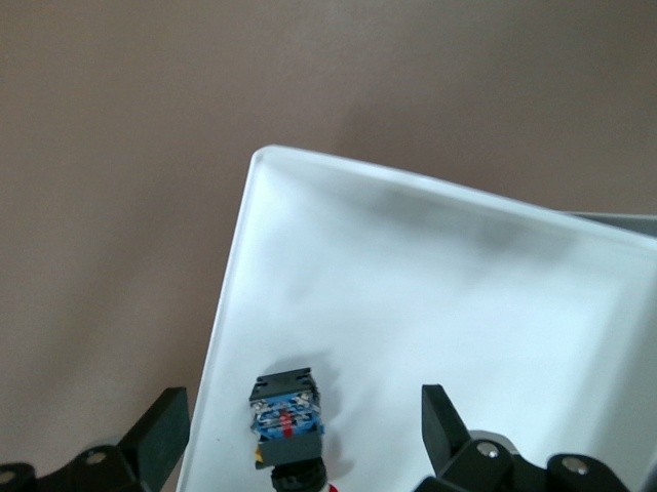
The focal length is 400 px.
How far away does the button located at 285,414 sit from the point where this was shot?
(1) 11 cm
(2) 45 cm
(3) 23 cm
3
Which is farther from the spot the photo was taken from, the spot at pixel 309,378 or the spot at pixel 22,258?
(1) the spot at pixel 309,378
(2) the spot at pixel 22,258
2
Taking depth into account, what's the distance between the button located at 285,414 and the spot at pixel 340,383?
(1) 5 cm
(2) 3 cm
(3) 9 cm
1
Can you see whether the spot at pixel 591,302 or the spot at pixel 33,312 is farther from the camera?
(1) the spot at pixel 33,312
(2) the spot at pixel 591,302
1
What is the distance between the camera and the spot at pixel 619,338?
(1) 41 cm
(2) 27 cm
(3) 62 cm
(4) 17 cm
2
Depth reading at the spot at pixel 340,383?
(1) 57 cm
(2) 27 cm
(3) 121 cm
2
